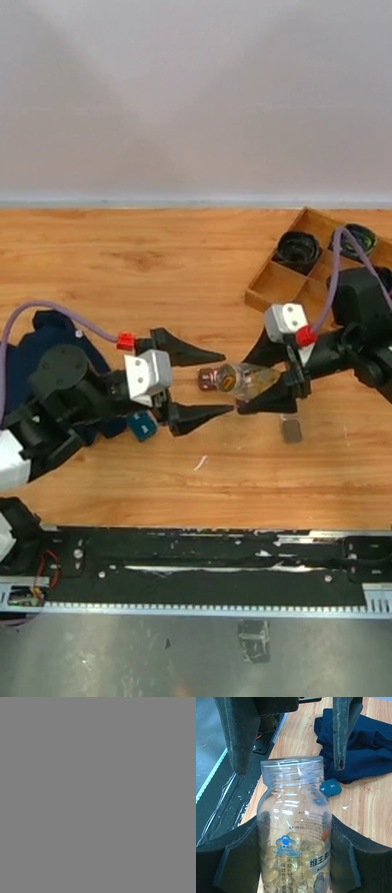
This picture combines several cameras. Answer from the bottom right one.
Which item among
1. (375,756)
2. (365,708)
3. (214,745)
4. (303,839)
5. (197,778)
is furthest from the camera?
(365,708)

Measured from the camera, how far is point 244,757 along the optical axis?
0.119 meters

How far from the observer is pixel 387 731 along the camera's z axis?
16.34 inches

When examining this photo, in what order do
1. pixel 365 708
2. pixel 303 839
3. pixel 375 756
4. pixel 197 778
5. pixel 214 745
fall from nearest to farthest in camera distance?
pixel 303 839, pixel 375 756, pixel 197 778, pixel 214 745, pixel 365 708

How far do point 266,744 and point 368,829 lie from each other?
0.352 m

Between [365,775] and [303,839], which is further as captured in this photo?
[365,775]

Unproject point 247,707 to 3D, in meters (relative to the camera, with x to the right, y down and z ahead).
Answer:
(-0.036, -0.068, 0.127)

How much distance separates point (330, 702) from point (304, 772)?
1.985ft

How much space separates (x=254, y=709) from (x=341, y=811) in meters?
0.299

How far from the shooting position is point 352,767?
1.233 feet

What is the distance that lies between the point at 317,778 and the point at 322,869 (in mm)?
58

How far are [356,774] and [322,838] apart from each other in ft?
1.066

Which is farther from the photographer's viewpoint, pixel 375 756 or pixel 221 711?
pixel 375 756

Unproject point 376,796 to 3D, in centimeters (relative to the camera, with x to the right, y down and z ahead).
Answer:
(20.7, 0.3, 39.3)

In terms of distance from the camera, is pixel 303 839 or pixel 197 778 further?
pixel 197 778

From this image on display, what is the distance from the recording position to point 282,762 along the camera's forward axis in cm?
8.7

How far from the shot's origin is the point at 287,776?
87mm

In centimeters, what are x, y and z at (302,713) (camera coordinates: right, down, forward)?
(2.9, -27.9, 55.0)

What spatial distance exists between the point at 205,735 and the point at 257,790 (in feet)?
0.858

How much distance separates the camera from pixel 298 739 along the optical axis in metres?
0.490

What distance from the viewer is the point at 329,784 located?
38.5cm

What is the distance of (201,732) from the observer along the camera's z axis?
505mm

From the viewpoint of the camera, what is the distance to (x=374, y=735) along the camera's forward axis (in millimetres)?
373
